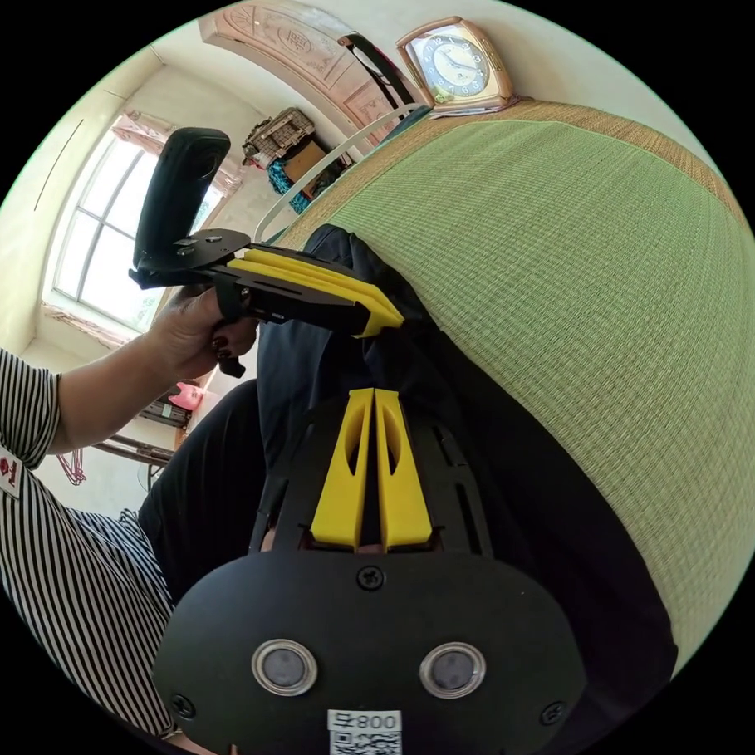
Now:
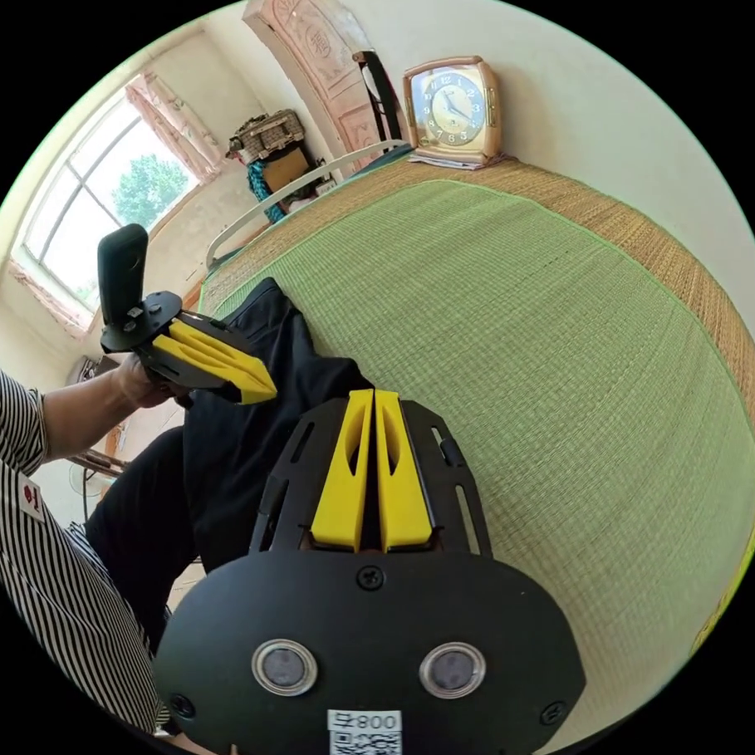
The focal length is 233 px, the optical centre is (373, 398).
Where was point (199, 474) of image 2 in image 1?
[281, 405]
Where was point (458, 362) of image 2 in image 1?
[561, 233]
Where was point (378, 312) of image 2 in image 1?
[461, 214]
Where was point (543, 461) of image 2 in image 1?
[673, 307]
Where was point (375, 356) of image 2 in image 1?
[473, 244]
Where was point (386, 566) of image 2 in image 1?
on the gripper
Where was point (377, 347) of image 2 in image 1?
[473, 237]
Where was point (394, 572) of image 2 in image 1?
on the gripper
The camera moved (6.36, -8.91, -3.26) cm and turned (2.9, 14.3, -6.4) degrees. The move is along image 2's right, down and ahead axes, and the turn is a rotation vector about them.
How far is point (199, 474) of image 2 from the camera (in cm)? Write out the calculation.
Match in image 1: (281, 405)
Lens distortion: too large to triangulate
Depth by eye ~ 23.2 cm
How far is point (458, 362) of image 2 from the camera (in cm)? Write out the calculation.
Match in image 1: (561, 233)
Lens distortion: too large to triangulate
Depth by eye ~ 21.5 cm
